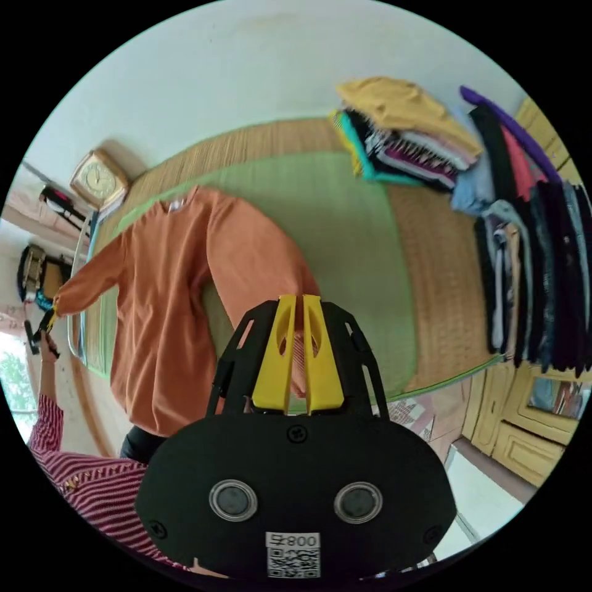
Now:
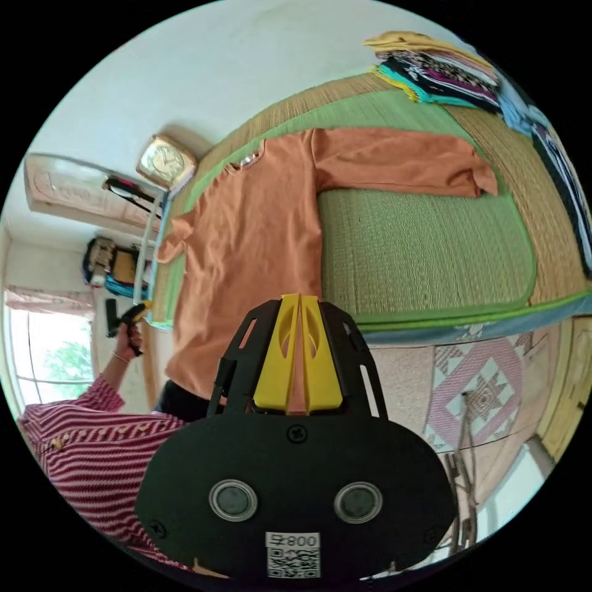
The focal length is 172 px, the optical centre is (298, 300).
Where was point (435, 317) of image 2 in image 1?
hidden
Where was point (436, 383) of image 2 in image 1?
hidden
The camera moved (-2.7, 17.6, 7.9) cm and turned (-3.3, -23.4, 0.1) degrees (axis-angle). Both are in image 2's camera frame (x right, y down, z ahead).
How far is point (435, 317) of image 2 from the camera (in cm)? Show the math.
Same point in image 1: hidden, so can't triangulate
Depth ≈ 20.0 cm
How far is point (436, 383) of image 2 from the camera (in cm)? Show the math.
Same point in image 1: hidden, so can't triangulate
Depth ≈ 55.1 cm
